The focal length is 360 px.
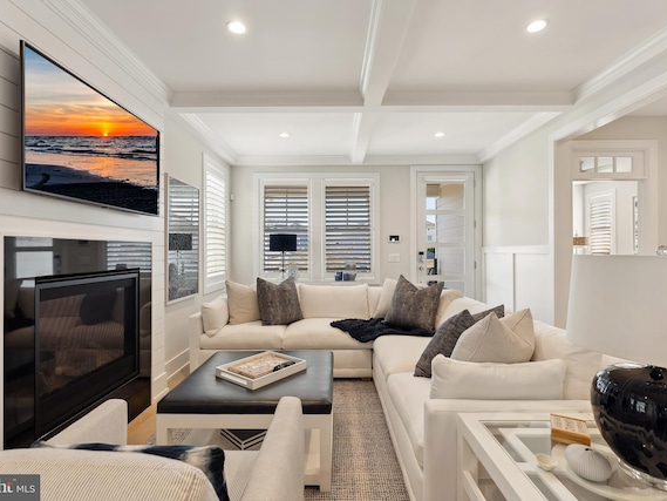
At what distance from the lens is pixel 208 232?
14.7 ft

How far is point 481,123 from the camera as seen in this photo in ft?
13.4

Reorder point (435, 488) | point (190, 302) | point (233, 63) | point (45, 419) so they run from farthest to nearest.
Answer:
point (190, 302) → point (233, 63) → point (45, 419) → point (435, 488)

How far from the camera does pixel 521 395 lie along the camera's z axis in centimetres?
149

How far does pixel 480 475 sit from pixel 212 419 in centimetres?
122

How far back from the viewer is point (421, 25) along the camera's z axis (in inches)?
87.6

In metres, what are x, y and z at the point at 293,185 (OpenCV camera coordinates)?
(-0.61, -0.99, 5.61)

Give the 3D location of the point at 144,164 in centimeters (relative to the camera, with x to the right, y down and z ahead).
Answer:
(-140, -64, 272)

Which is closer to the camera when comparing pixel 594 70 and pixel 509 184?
pixel 594 70

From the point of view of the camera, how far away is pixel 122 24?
2.23 metres

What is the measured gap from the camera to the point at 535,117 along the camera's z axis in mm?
3838

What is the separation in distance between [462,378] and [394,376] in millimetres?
823

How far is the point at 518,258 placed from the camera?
4.38 m

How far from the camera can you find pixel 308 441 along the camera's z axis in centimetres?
208

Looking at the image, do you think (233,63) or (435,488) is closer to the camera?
(435,488)

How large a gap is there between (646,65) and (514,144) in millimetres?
1946

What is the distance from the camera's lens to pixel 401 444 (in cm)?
188

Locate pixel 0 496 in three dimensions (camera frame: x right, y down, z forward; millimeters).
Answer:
(-506, 374, 555)

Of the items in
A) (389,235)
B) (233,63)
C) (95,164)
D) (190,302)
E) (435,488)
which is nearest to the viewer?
(435,488)

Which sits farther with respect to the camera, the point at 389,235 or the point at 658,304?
the point at 389,235

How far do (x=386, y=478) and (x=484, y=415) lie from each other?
2.78ft

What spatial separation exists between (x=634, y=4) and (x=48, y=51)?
10.5ft

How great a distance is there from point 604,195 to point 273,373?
6703 mm
